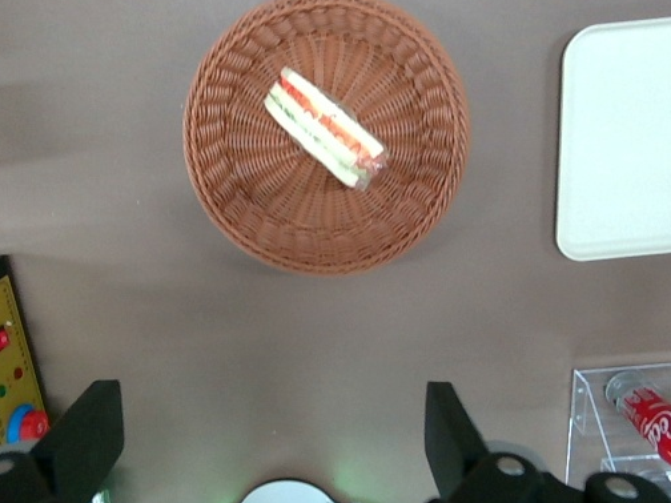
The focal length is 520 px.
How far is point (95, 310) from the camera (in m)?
0.647
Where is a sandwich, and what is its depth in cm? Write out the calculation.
Location: (325, 127)
Opposite edges: (305, 149), (341, 108)
Size in the image = sqrt((341 - 305)^2 + (149 - 108)^2) = 55 px
Real size: about 5.1 cm
Distance from the camera = focal length * real size / size in the image = 520 * 5.1 / 55 = 48.2 cm
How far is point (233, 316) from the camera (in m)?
0.649
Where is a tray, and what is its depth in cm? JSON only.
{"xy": [653, 137], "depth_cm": 58.0}
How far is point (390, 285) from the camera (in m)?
0.636
